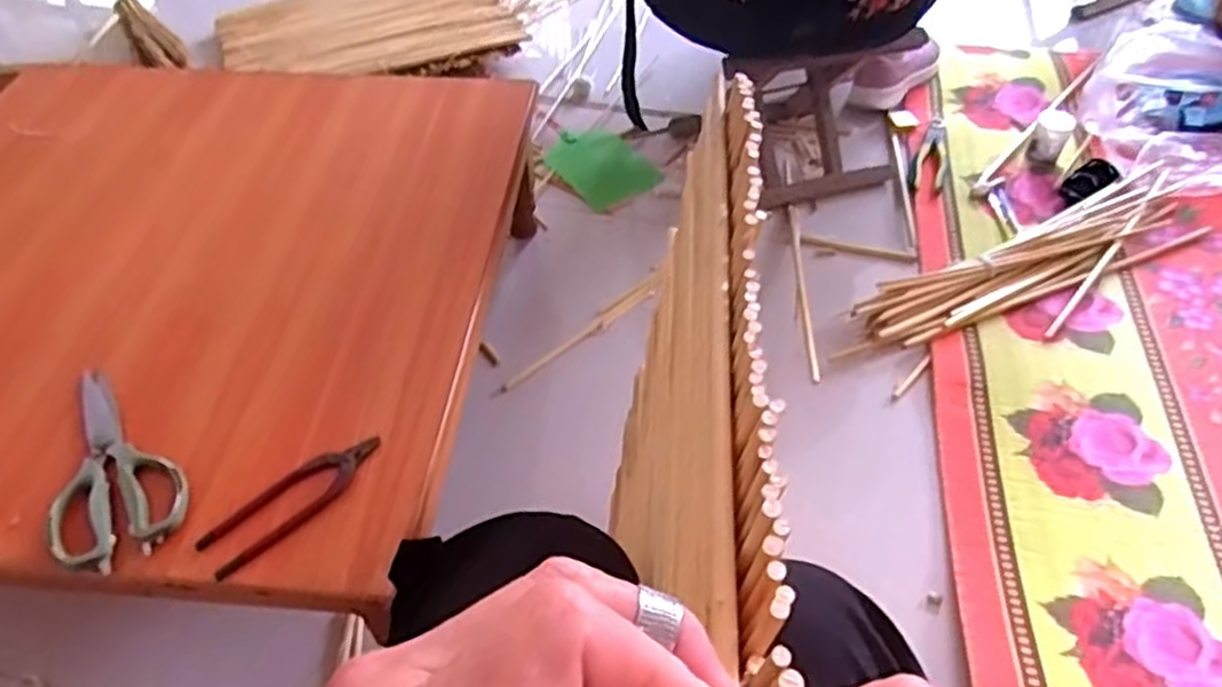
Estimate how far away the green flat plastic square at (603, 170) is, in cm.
132.8
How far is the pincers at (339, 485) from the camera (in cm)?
65.5
